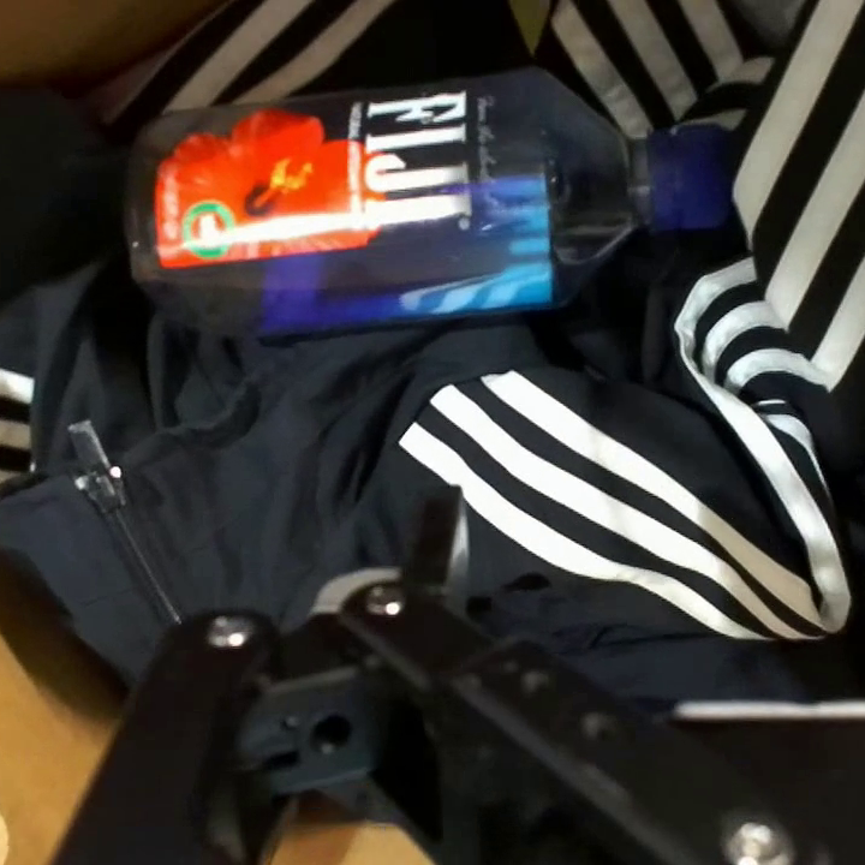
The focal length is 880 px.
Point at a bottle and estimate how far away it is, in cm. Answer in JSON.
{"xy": [398, 206], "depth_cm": 24.8}
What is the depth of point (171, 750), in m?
0.09
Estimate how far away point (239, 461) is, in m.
0.31
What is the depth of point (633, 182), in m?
0.27
